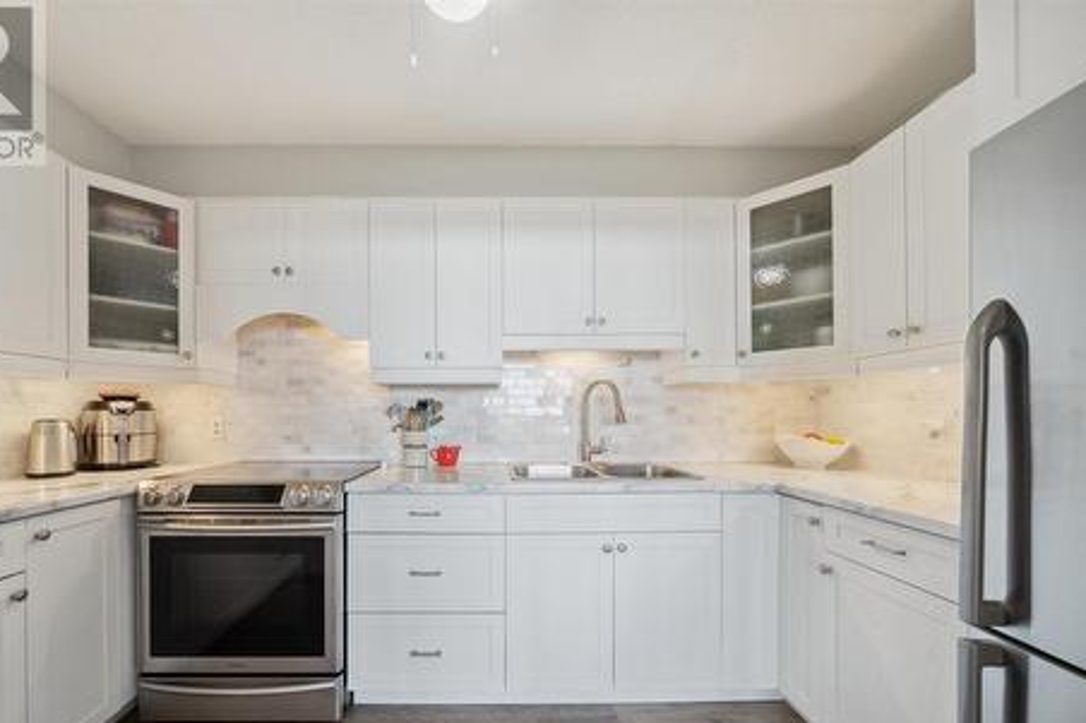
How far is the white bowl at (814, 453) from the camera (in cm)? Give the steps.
Edge pixels: (775, 445), (852, 450)
True span ≈ 36.2 cm
Apparent span = √((852 - 775)² + (450 - 445)²) = 77 px
Focal length ≈ 570 px
Distance from the camera = focal length · true span / apparent span = 570 · 36.2 / 77 = 268.0 cm
